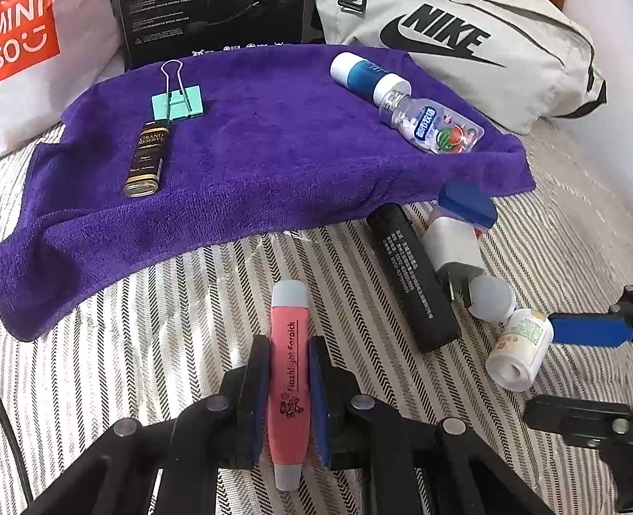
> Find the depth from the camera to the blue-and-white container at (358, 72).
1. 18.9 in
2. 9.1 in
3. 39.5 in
2
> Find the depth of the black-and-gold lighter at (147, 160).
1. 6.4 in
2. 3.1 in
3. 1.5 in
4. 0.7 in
1
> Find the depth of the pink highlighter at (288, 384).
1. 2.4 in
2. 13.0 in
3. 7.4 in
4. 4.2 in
4
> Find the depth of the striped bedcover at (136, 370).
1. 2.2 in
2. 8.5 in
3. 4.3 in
3
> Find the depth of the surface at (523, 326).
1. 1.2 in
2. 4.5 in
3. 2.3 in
2
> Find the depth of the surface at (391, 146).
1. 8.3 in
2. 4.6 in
1
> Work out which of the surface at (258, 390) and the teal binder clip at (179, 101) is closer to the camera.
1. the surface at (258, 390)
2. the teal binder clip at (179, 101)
1
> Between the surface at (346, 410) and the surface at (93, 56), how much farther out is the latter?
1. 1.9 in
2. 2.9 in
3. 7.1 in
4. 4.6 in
4
